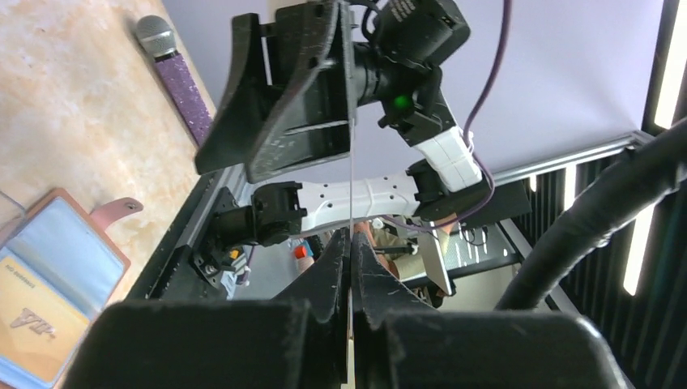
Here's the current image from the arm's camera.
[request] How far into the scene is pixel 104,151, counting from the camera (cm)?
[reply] approx. 38.7 centimetres
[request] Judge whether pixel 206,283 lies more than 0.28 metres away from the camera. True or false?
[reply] true
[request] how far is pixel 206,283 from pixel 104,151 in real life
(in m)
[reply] approx. 0.223 metres
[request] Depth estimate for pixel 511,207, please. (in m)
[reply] approx. 1.049 metres
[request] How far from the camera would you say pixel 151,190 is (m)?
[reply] approx. 0.450 metres
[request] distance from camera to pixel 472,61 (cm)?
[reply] approx. 76.2 centimetres
